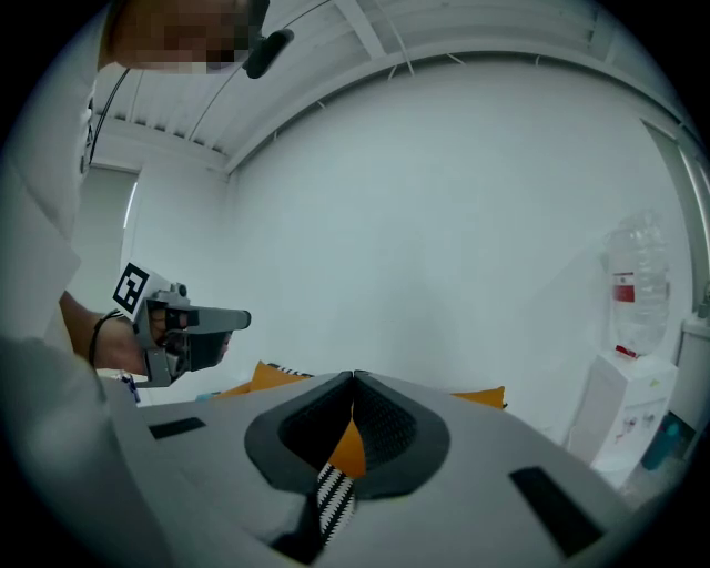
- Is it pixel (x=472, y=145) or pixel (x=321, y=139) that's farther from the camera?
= pixel (x=321, y=139)
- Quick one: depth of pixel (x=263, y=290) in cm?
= 113.6
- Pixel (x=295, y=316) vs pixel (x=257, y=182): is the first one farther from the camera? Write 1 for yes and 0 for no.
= 0
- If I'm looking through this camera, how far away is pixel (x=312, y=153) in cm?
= 98.0
